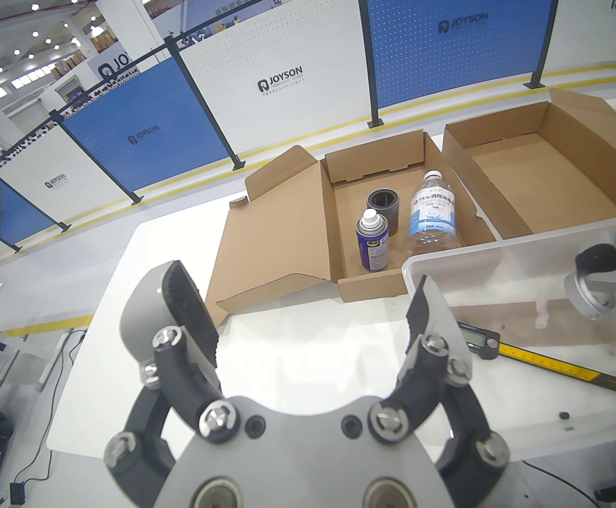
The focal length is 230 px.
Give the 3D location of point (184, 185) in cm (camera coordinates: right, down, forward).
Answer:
(-142.9, -93.8, 270.2)

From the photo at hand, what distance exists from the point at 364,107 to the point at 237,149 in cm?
137.7

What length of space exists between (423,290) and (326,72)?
2.48 metres

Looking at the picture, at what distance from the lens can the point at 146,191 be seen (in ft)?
9.65

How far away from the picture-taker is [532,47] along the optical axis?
1674mm

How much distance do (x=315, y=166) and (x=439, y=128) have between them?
2.04m

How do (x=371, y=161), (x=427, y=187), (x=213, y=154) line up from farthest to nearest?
(x=213, y=154), (x=371, y=161), (x=427, y=187)

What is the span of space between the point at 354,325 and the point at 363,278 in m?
0.08

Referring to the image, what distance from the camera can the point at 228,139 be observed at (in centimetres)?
238.3

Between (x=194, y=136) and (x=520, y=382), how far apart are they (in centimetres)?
291.7

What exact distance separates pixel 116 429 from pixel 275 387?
296 millimetres

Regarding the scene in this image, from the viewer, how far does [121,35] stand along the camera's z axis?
2.27 meters

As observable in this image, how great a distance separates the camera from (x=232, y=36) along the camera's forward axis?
67.40 inches

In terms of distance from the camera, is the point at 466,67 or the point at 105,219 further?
the point at 105,219

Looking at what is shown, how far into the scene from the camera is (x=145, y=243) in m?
0.65

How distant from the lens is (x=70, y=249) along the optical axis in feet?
9.23

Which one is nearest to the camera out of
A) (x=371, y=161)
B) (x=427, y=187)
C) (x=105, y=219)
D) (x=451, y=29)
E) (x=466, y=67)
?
(x=427, y=187)

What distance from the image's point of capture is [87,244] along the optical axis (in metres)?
2.71

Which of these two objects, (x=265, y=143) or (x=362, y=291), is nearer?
(x=362, y=291)

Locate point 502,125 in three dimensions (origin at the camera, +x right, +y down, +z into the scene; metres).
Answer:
(0.404, -0.283, 0.438)

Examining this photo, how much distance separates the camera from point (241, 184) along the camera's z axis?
7.618 ft

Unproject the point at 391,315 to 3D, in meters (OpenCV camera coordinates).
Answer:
(0.129, 0.074, 0.337)

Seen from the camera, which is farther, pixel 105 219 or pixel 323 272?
pixel 105 219
